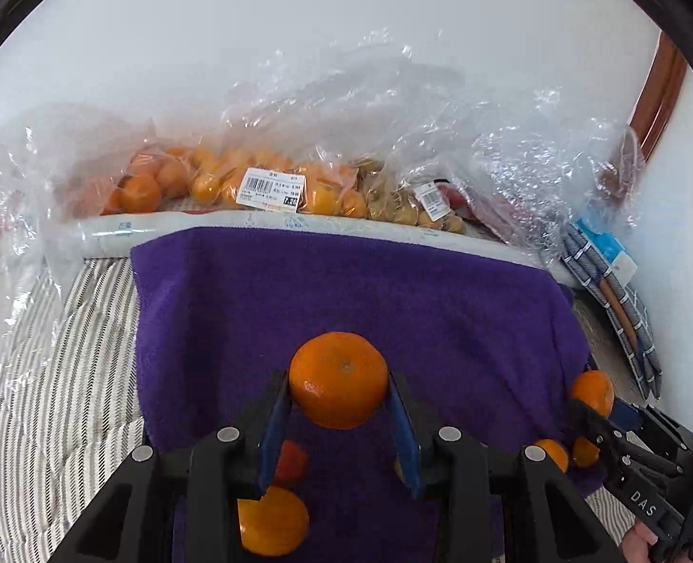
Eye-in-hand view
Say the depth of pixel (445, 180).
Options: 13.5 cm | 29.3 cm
29.3 cm
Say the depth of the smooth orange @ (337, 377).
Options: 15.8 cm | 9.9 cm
9.9 cm
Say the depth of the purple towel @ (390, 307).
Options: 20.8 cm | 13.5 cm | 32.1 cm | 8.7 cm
20.8 cm
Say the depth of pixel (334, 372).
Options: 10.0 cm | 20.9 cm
10.0 cm
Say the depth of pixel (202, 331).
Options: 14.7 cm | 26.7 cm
14.7 cm
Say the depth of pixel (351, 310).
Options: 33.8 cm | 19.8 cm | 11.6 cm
19.8 cm
